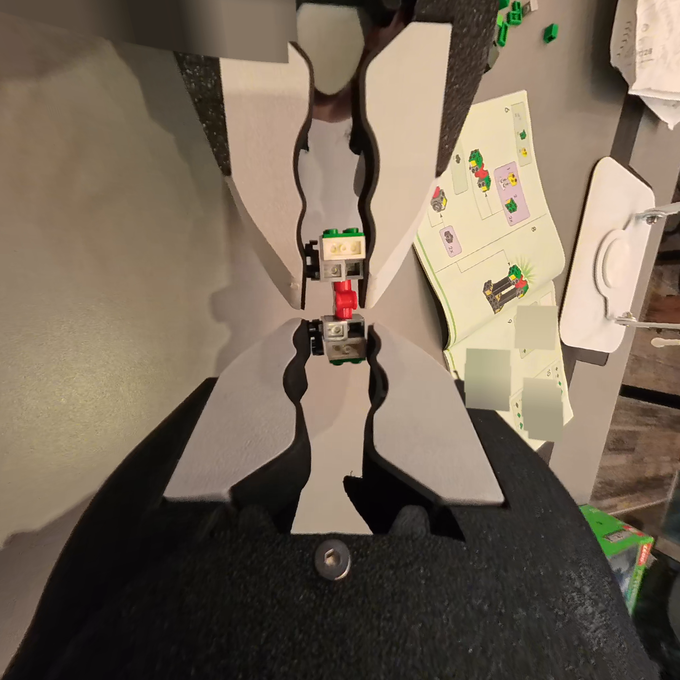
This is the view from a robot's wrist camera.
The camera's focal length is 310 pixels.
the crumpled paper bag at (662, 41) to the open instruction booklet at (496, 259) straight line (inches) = 10.7
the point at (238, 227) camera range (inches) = 7.9
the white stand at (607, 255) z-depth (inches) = 15.4
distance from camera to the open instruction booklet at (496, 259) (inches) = 11.7
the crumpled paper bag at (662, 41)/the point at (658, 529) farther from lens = point at (658, 529)
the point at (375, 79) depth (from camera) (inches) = 3.8
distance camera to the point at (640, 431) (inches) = 87.8
